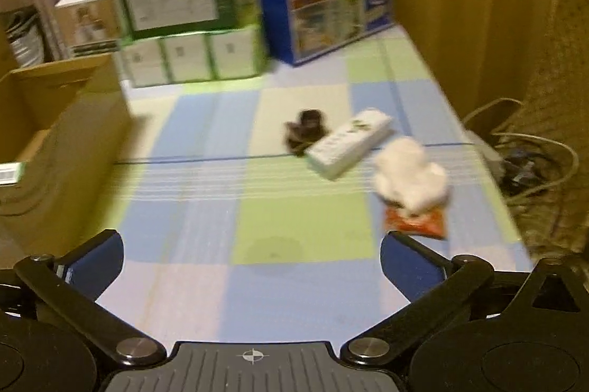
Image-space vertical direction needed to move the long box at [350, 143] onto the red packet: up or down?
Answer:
Down.
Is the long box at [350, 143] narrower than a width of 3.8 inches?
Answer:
Yes.
